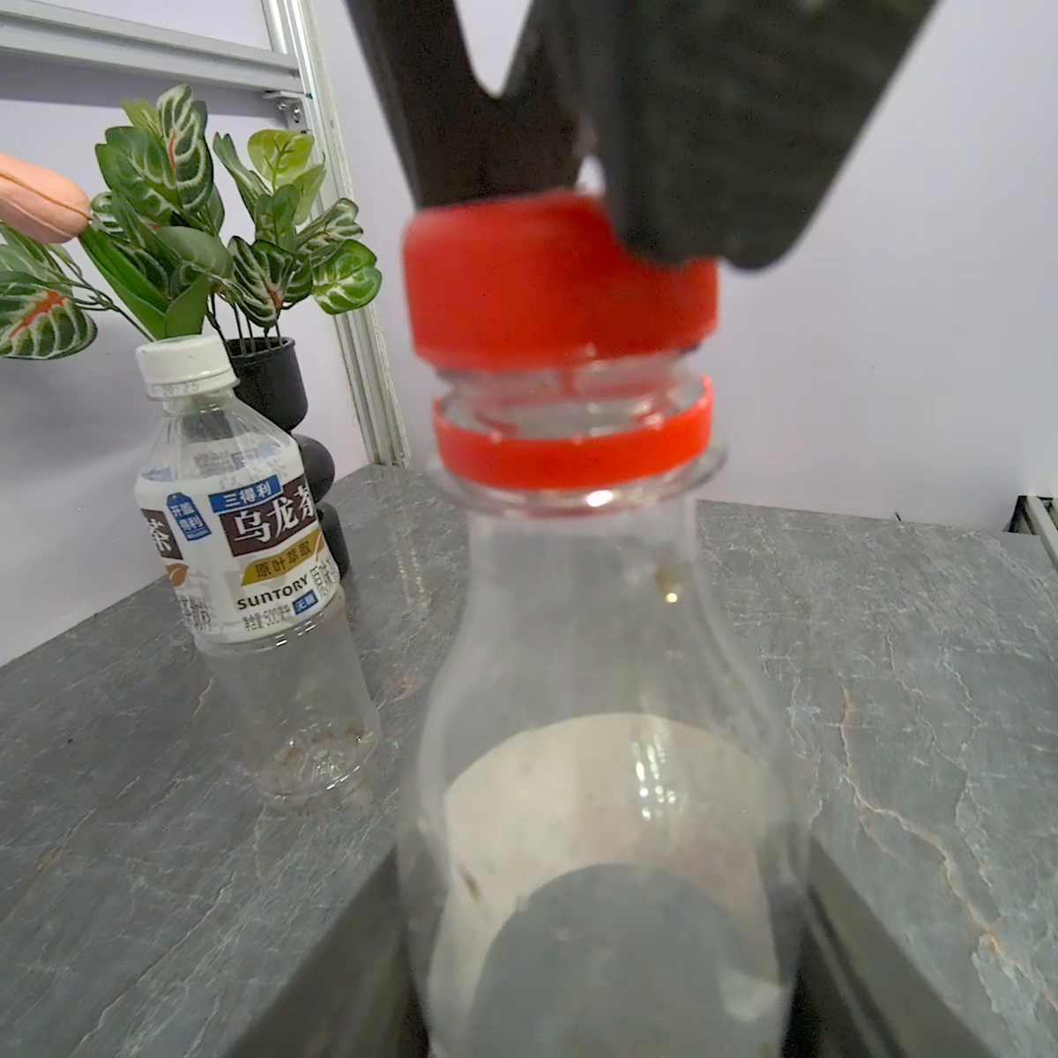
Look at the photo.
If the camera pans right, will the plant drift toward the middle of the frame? no
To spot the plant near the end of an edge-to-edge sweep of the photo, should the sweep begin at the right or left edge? right
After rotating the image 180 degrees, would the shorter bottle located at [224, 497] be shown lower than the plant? no
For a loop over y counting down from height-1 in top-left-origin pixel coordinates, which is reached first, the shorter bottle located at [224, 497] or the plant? the shorter bottle
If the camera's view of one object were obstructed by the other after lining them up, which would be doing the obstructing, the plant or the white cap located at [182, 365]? the white cap
